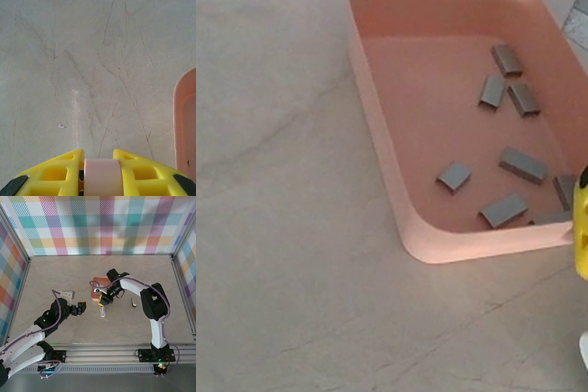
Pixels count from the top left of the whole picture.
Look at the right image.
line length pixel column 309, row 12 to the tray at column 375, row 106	120 millimetres.
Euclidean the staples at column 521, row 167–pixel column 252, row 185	152 millimetres.
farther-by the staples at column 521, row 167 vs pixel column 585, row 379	56 millimetres.
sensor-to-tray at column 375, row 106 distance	297 millimetres.
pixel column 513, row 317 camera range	284 millimetres.
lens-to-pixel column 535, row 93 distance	371 millimetres.
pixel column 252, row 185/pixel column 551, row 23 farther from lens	Pixel column 551, row 23.
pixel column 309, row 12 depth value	377 millimetres.
